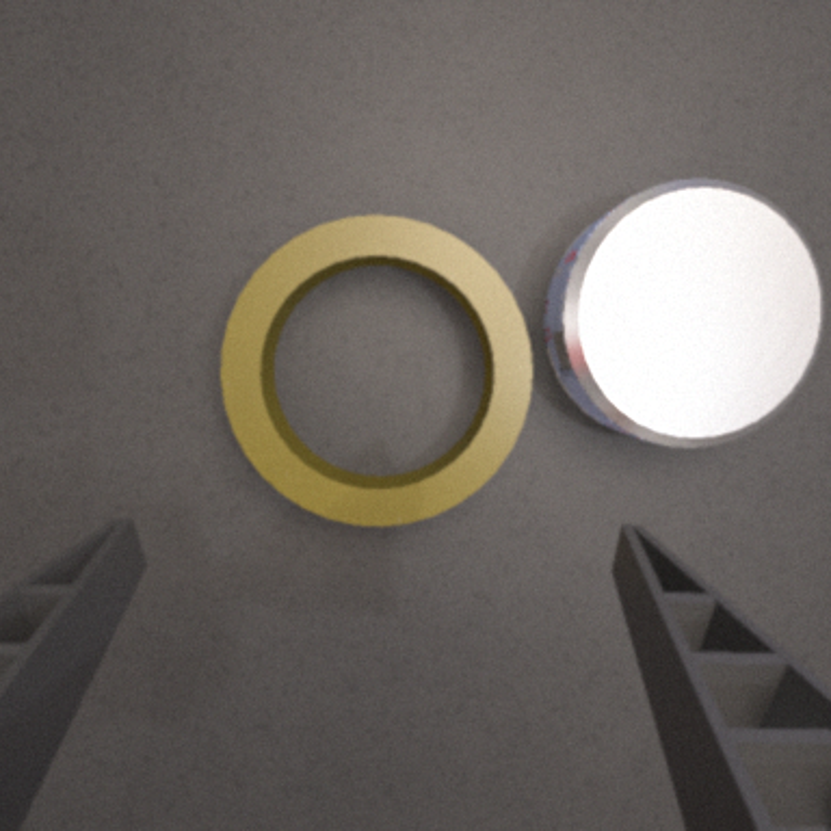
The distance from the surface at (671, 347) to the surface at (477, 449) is 0.069 m.
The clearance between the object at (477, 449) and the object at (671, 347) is 0.010 m.
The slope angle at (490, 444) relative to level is 1 degree.
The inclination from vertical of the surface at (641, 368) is 90 degrees.
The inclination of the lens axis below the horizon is 84 degrees.
